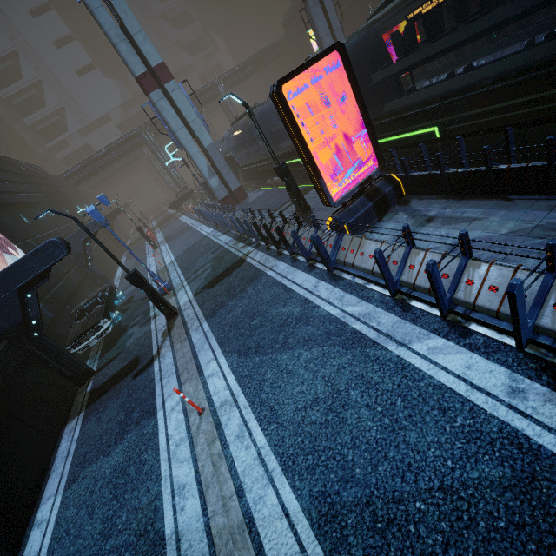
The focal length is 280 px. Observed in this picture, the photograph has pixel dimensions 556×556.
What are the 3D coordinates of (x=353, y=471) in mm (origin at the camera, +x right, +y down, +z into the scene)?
(1090, 2803, 4031)

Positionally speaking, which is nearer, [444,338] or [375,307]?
[444,338]

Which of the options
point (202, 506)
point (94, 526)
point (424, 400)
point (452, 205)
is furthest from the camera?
point (452, 205)

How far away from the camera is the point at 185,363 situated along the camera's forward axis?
8508 mm

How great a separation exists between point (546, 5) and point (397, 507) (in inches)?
389

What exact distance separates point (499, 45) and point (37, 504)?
17.6m

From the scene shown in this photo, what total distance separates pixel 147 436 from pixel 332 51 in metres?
10.9

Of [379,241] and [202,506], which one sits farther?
[379,241]

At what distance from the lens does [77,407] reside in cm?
999

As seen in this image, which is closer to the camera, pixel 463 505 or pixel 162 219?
pixel 463 505

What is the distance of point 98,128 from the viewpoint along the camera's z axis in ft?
236

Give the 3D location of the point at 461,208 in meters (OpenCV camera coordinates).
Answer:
(4.88, -1.86, 7.39)

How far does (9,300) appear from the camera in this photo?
9.49 m

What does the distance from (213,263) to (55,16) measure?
3436 inches

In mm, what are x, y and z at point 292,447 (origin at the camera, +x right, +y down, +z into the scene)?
(246, 2911, 4766)

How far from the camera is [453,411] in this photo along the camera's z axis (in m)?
3.96

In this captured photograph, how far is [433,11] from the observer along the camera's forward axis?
7.40 m

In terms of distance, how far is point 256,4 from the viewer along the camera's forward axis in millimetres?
64000

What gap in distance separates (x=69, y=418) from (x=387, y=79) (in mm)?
16195

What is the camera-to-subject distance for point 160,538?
475cm

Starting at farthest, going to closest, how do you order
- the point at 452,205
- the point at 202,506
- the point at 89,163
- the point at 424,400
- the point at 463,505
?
the point at 89,163 > the point at 452,205 > the point at 202,506 > the point at 424,400 > the point at 463,505

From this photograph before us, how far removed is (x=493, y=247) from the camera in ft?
19.2

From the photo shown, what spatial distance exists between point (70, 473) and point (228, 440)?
202 inches
